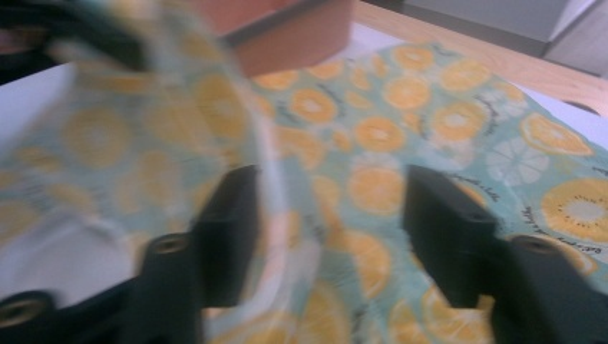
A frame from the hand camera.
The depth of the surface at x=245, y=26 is twenty-nine centimetres.
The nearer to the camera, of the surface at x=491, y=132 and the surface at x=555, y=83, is the surface at x=491, y=132.
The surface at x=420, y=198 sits nine centimetres from the camera.
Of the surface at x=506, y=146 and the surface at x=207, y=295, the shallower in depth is the surface at x=207, y=295.
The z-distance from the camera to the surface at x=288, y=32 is thirty-three centimetres.
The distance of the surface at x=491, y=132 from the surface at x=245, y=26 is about twenty-four centimetres.
